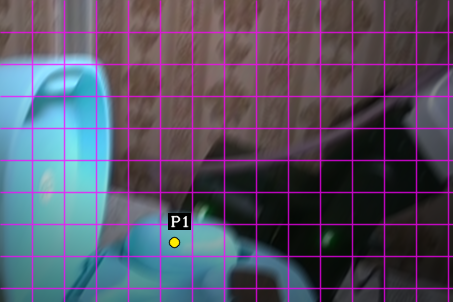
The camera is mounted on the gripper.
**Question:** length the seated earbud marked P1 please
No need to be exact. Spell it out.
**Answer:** Two centimetres.

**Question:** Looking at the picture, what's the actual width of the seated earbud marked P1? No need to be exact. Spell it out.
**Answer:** One centimetre.

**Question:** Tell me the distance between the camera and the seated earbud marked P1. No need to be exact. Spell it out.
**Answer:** Ten centimetres.

